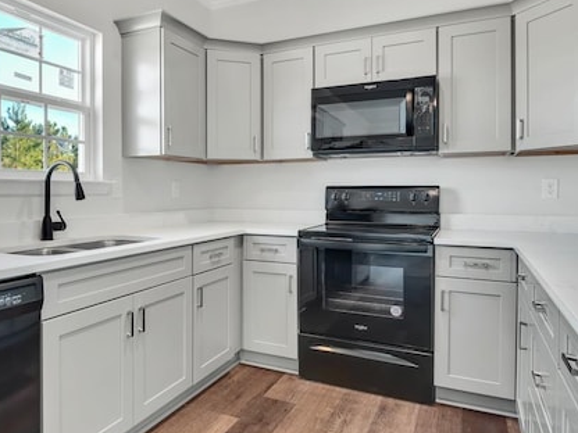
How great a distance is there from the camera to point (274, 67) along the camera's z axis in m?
3.09

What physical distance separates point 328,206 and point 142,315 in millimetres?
1649

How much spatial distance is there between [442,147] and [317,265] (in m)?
1.03

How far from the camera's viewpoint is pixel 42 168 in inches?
86.5

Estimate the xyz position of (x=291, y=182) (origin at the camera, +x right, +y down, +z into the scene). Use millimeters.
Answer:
(6, -263, 3368)

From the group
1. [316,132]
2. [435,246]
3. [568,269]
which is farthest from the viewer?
[316,132]

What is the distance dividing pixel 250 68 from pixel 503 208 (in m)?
1.91

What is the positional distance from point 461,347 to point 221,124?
203 cm

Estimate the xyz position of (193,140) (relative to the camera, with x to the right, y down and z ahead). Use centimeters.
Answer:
(-64, -51, 289)

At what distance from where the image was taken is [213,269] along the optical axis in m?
2.54

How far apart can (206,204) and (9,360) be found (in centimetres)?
226

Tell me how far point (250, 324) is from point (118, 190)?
3.92ft

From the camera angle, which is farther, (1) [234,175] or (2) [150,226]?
(1) [234,175]

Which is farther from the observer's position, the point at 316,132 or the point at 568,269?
the point at 316,132

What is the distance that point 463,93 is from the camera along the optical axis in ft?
8.79

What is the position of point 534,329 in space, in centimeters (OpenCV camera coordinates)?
(89, 41, 171)

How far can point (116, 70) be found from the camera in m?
2.59

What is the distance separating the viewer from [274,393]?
2569 millimetres

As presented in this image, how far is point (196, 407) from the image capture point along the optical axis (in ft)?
7.74

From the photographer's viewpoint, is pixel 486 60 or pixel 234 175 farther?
pixel 234 175

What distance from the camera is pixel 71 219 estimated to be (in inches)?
89.2

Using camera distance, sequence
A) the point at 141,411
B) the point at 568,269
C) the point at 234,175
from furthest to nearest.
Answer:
1. the point at 234,175
2. the point at 141,411
3. the point at 568,269

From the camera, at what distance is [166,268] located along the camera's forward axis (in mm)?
2118
